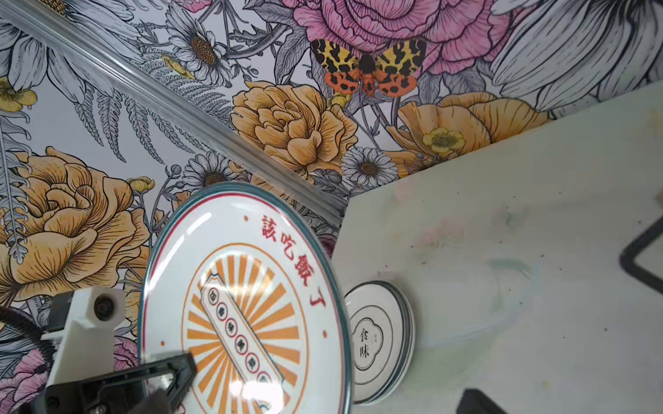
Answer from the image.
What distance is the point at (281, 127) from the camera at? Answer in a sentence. The distance from the camera to the point at (281, 127) comes out to 0.616 metres.
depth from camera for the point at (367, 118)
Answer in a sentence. The range from the camera to the point at (367, 118) is 0.526 metres.
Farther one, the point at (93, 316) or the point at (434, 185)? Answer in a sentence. Looking at the point at (93, 316) and the point at (434, 185), the one further back is the point at (434, 185).
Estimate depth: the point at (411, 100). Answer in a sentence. In camera coordinates, the point at (411, 100) has a depth of 0.470 metres.
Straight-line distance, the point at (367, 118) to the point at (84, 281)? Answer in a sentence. The actual distance between the point at (367, 118) and the point at (84, 281) is close to 0.559 metres.
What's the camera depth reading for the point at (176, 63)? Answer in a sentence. The point at (176, 63) is at a depth of 0.549 metres.
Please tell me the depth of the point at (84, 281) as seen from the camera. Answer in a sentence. The point at (84, 281) appears at a camera distance of 0.482 metres.
